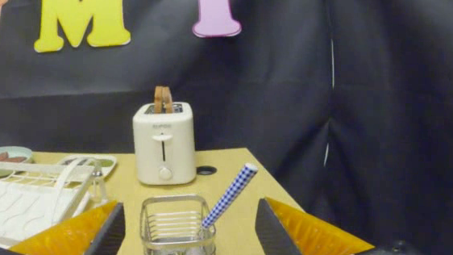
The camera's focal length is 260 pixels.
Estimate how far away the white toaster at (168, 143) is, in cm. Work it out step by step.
Actual span ≈ 11.7 cm
Opposite edges: (134, 145), (193, 142)
Apparent span = sqrt((193 - 134)^2 + (145 - 142)^2) = 59 px
Distance = focal length * actual span / apparent span = 260 * 11.7 / 59 = 51.6 cm
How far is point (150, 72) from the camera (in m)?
0.830
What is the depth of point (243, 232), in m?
0.320
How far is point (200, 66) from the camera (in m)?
0.850
